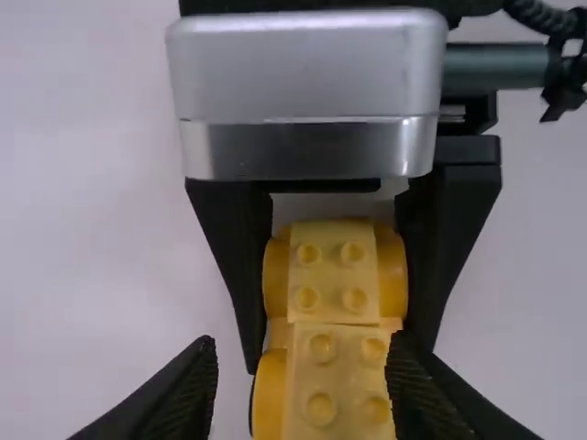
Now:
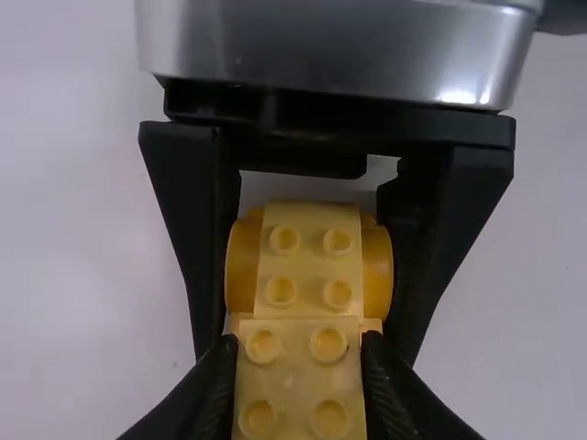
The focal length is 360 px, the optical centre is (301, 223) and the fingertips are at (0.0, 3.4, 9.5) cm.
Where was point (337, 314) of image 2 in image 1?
[357, 316]
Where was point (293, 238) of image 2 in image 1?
[315, 253]
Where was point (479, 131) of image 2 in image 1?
[466, 151]
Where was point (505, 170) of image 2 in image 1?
[494, 182]
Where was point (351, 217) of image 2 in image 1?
[365, 231]
